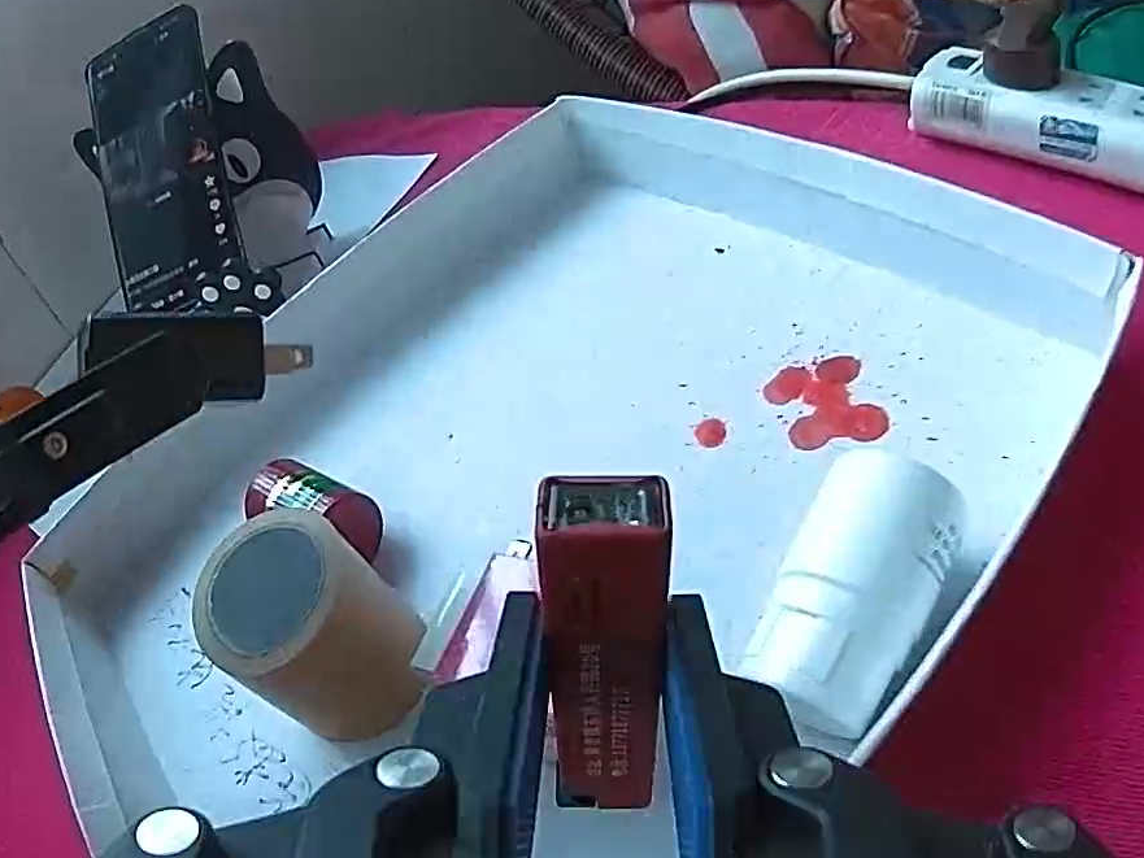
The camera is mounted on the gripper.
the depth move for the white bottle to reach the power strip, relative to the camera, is farther
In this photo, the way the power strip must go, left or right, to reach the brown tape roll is left.
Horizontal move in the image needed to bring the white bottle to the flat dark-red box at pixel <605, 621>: left.
